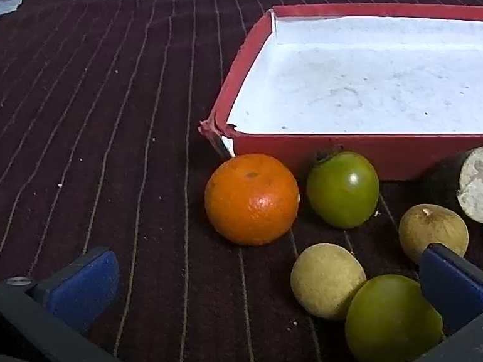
gripper opening for the green fruit at 343,189: 3.5 cm
viewer distance to the green fruit at 343,189: 20.0 cm
the dark cloth at 54,128 distance from lens: 31.2 cm
straight-line distance the yellow-green fruit at 389,321 to the green fruit at 343,189: 7.1 cm
